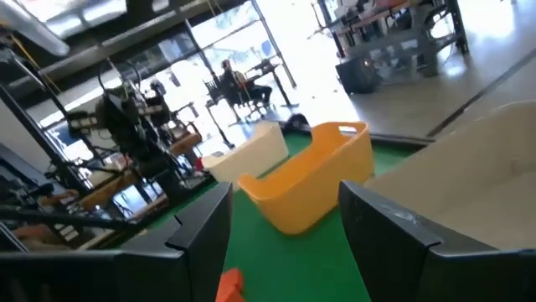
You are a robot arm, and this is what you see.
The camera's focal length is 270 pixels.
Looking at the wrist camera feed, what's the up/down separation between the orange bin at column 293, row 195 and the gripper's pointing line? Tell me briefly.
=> Looks like 121 mm down.
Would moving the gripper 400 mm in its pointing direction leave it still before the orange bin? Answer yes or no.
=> No.
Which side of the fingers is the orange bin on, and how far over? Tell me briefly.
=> 23 mm to the right or so.
